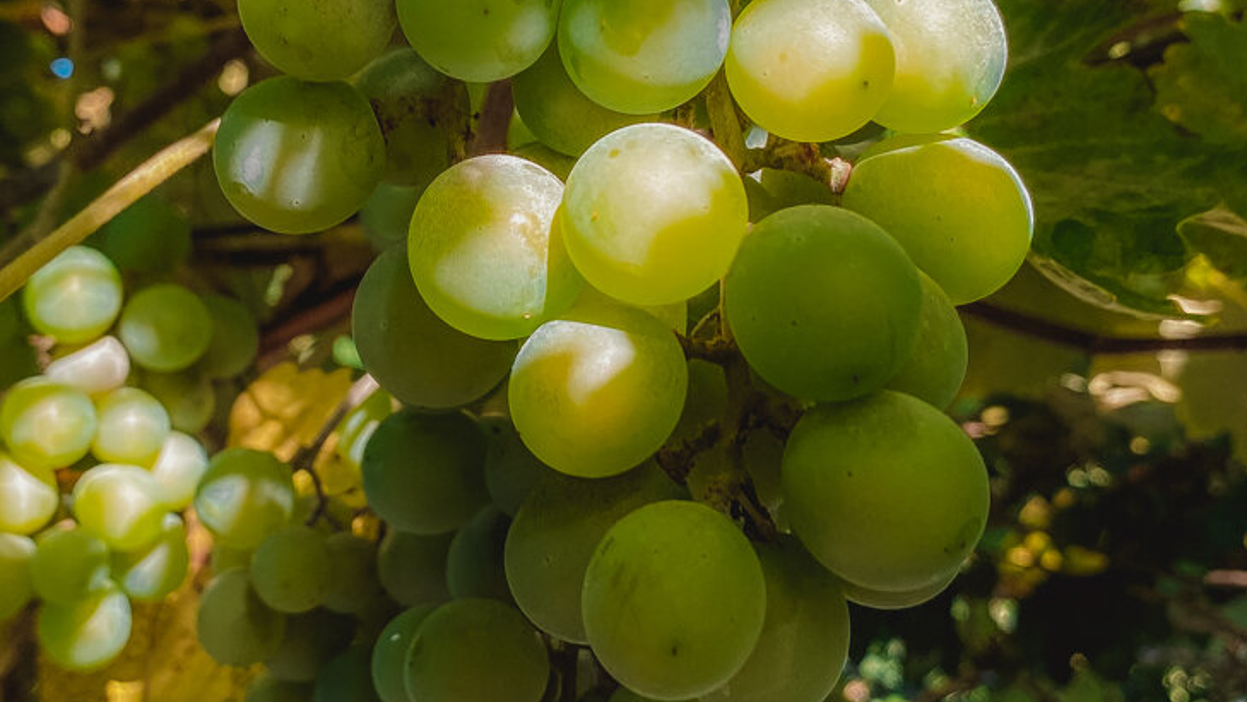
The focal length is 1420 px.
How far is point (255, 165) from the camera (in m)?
0.145
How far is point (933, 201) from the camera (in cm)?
13.9
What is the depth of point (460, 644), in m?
0.164
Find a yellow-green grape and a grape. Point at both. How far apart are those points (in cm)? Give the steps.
Yellow-green grape: pixel (885, 490), depth ≈ 12.3 cm
Grape: pixel (823, 303), depth ≈ 12.3 cm
Difference across the image ≈ 1.7 cm
Depth difference = 12.3 - 12.3 = 0.0 cm
Distance = sqrt(difference across the image^2 + depth difference^2) = sqrt(1.7^2 + 0.0^2) = 1.7 cm
